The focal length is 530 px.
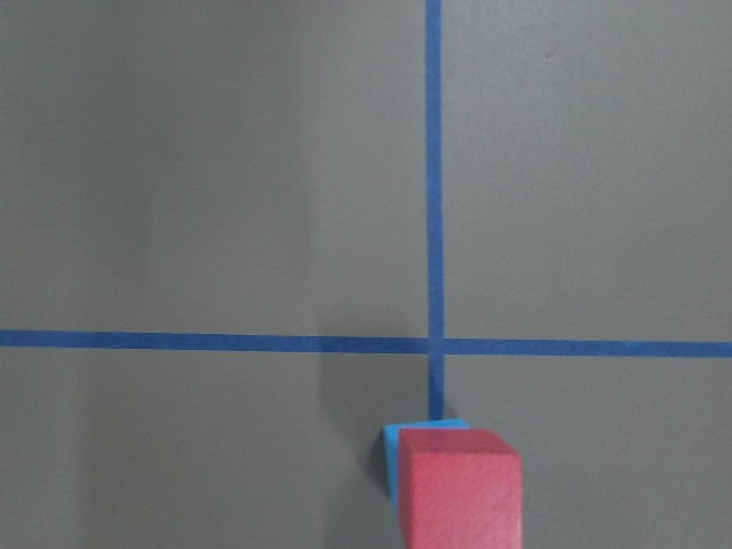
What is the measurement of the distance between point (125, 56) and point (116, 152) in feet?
0.195

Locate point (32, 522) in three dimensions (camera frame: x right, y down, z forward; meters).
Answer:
(-0.197, 0.145, 0.312)

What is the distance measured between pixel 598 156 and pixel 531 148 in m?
0.044

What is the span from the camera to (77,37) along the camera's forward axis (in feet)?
1.055

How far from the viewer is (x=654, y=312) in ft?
1.111

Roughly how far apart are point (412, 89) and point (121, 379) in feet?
0.822

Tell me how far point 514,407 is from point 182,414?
20.3cm

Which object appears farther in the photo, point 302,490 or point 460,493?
point 302,490

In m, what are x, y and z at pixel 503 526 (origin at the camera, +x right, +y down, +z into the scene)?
(0.054, 0.098, 0.209)

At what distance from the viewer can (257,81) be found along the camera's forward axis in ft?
1.074

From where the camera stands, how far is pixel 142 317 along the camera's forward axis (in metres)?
0.319

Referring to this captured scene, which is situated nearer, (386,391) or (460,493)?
(460,493)

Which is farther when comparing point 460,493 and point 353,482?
point 353,482

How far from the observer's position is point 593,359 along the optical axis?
0.335 meters

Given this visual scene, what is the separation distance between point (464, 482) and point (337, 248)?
163 mm

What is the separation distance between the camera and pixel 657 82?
34.3cm

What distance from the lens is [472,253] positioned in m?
0.333

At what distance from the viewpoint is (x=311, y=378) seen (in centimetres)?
32.4

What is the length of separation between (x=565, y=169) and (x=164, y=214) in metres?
0.252

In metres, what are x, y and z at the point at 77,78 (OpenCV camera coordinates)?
(-0.175, -0.120, 0.321)

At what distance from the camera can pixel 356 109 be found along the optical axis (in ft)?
1.084
